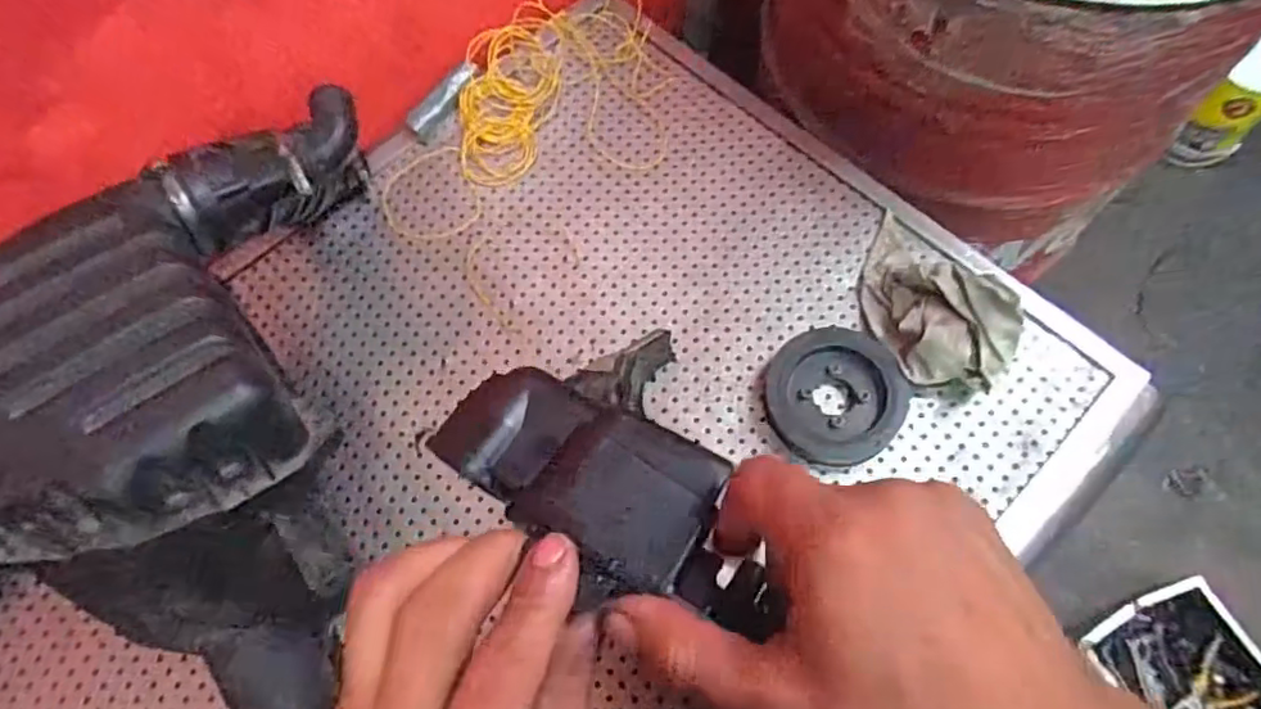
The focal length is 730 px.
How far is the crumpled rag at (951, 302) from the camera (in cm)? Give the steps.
Endpoints: (860, 273), (1009, 364)
Physical size ≈ 18.0 cm
Apparent size = √((1009 - 860)² + (364 - 273)²) = 175 px
Depth = focal length · physical size / apparent size = 730 · 18.0 / 175 = 75.1 cm
